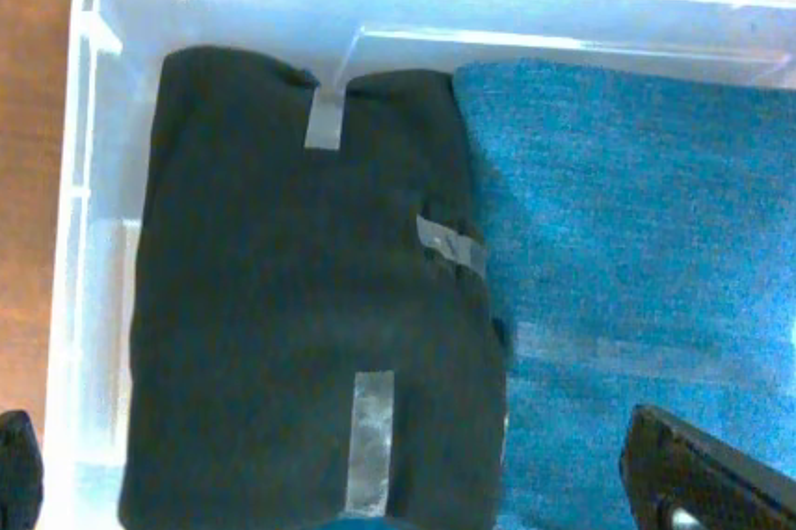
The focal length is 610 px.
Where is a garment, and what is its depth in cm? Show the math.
Position in the image: (300, 294)
Edge pixels: (135, 299), (490, 323)
Apparent span = sqrt((490 - 135)^2 + (323 - 299)^2) = 356 px
Physical span: about 11.6 cm
Depth = focal length * physical span / apparent span = 610 * 11.6 / 356 = 19.9 cm
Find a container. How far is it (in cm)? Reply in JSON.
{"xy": [354, 12], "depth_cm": 23.3}
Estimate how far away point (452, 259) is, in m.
0.200
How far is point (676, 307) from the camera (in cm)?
24.5
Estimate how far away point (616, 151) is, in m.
0.245
